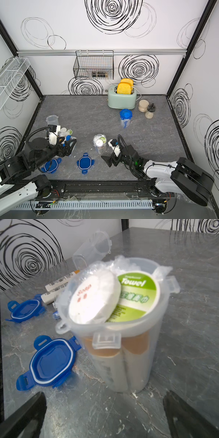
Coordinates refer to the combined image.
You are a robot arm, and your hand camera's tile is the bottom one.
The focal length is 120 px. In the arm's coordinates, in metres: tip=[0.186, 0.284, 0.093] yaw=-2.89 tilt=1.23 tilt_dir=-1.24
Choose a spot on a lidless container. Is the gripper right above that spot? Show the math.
Lidless container: pixel (121, 325)
Going straight down, the gripper lands at: (119, 419)
Offset right in the image ~ 0.020 m
Offset up in the image ~ 0.019 m
Image right, in the arm's axes = (cos(yaw), sin(yaw)) = (cos(-2.89), sin(-2.89)) = (-0.969, -0.249)
Image up, in the arm's axes = (-sin(yaw), cos(yaw)) = (0.249, -0.969)
Move = offset right * image right + offset up * image up = 0.020 * (-0.969, -0.249) + 0.019 * (0.249, -0.969) = (-0.015, -0.023) m
New position = tip + move = (0.186, 0.284) + (-0.015, -0.023) = (0.171, 0.261) m
Distance to move = sqrt((-0.015)**2 + (-0.023)**2) = 0.027 m
Lined up (within 0.02 m)? 0.027 >= 0.02, so no
